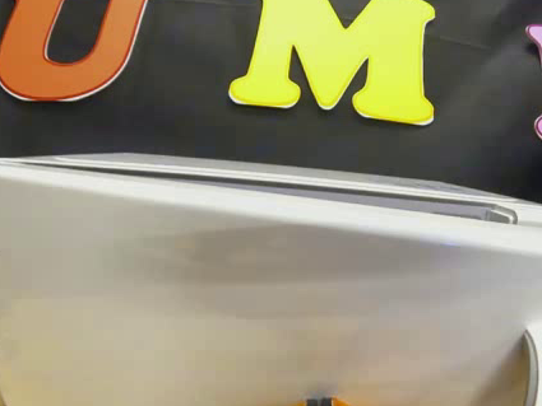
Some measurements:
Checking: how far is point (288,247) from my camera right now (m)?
0.131 meters
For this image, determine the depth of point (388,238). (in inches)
4.9 inches
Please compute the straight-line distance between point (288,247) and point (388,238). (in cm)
3.2 centimeters
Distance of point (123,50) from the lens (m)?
0.591 meters
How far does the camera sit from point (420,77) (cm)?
62.8 centimeters
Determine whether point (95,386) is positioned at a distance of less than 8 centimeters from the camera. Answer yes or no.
No
